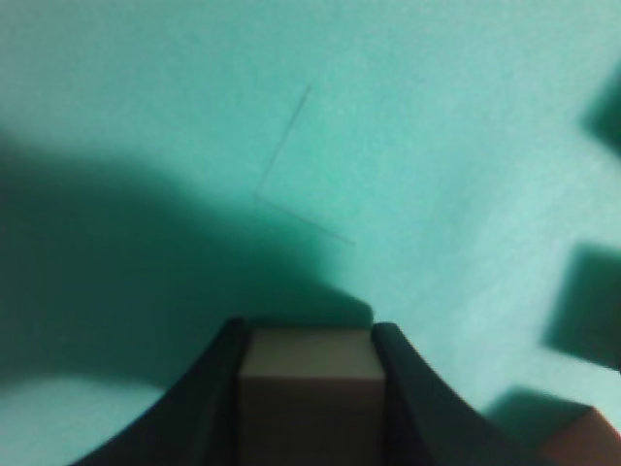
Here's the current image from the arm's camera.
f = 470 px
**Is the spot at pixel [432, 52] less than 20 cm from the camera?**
yes

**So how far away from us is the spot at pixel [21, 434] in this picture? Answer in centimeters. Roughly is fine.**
about 13 cm

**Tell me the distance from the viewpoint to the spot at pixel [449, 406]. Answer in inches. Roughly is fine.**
about 3 in

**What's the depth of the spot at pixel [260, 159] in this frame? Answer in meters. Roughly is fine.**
about 0.11 m

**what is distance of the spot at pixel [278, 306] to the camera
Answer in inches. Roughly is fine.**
about 5 in

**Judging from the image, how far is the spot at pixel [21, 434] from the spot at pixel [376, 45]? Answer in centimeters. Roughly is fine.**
about 14 cm

